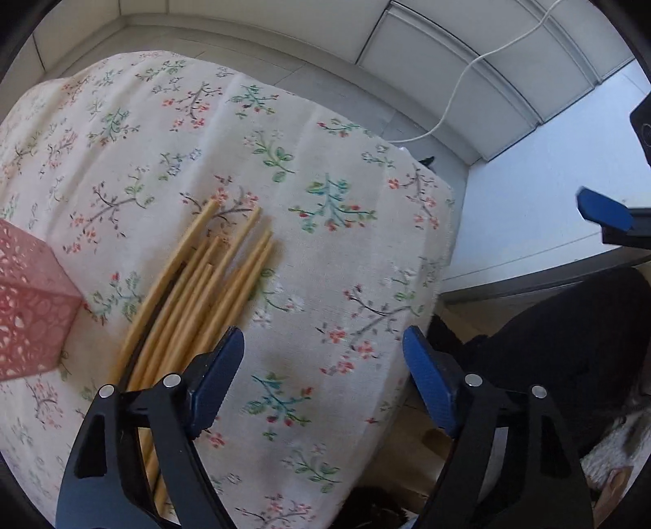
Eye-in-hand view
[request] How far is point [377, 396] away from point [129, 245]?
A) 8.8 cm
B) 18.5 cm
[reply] B
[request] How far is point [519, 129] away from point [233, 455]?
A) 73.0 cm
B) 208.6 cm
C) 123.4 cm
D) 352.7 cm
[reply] A
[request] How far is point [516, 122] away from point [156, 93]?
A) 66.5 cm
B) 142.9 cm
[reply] A
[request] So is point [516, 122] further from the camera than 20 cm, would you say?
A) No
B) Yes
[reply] B
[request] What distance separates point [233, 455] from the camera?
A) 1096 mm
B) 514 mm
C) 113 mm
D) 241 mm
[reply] C
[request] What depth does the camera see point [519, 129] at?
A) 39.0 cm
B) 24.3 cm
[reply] A
